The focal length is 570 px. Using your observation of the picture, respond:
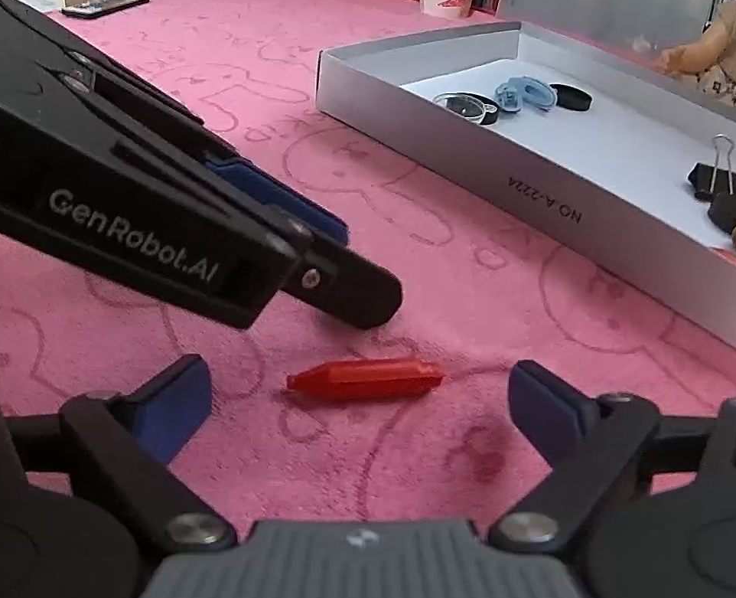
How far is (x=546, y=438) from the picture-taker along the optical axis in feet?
0.384

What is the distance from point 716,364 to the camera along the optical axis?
7.51 inches

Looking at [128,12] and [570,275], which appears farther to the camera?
[128,12]

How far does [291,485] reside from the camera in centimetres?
14.6

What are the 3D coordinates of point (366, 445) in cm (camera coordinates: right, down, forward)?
(-0.1, 4.2, 15.9)

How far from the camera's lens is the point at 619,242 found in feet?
0.706

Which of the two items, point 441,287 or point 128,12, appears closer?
point 441,287

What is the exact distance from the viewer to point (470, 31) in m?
0.385

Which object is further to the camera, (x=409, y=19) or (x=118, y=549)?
(x=409, y=19)

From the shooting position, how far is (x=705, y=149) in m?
0.340

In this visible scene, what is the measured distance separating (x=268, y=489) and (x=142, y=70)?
323 mm

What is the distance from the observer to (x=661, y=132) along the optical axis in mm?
354

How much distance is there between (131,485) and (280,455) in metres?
0.089

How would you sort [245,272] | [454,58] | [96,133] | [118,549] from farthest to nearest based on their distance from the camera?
1. [454,58]
2. [245,272]
3. [96,133]
4. [118,549]

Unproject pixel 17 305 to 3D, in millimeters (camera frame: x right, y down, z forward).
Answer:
(-128, 6, 182)

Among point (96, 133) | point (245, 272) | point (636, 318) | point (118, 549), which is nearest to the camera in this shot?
point (118, 549)

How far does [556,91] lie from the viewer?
0.367m

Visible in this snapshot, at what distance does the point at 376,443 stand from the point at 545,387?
58mm

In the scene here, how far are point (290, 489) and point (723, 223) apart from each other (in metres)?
0.254

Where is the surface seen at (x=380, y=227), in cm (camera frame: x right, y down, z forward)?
(0.5, -3.0, 23.7)

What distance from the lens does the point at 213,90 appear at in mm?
334

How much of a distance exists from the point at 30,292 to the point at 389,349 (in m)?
0.133

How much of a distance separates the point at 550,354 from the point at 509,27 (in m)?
0.335
